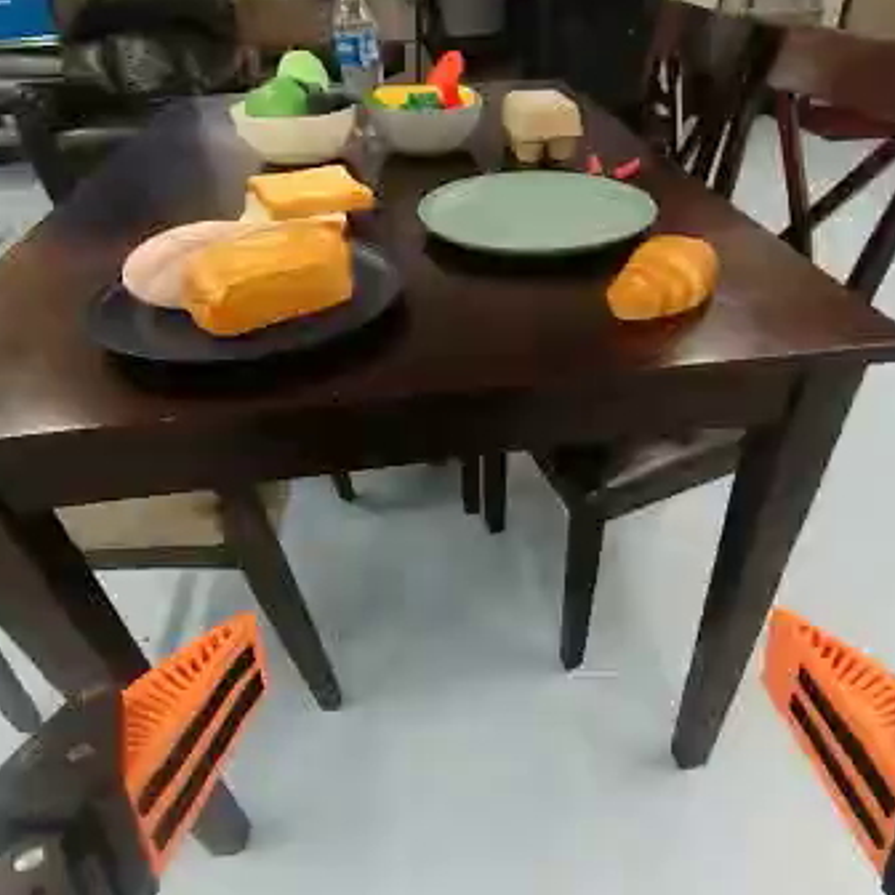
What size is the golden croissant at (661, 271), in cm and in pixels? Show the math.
Real span ≈ 7.2 cm
Edges: (661, 235), (661, 320)
Apparent span = 320 − 235 = 85 px
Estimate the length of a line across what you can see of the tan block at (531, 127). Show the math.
Real span ≈ 10.8 cm
Edges: (502, 127), (582, 127)
Apparent span = 582 − 502 = 80 px
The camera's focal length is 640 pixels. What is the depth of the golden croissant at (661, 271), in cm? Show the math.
Distance from the camera = focal length × real span / apparent span = 640 × 7.2 / 85 = 54.2 cm
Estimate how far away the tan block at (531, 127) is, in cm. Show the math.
Distance from the camera = focal length × real span / apparent span = 640 × 10.8 / 80 = 86.4 cm
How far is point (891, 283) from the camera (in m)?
2.357
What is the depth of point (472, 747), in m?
0.999
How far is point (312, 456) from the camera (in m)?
0.476
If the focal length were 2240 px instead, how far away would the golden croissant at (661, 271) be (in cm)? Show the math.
Distance from the camera = focal length × real span / apparent span = 2240 × 7.2 / 85 = 189.7 cm
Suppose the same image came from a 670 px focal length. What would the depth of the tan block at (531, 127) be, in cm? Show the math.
Distance from the camera = focal length × real span / apparent span = 670 × 10.8 / 80 = 90.5 cm
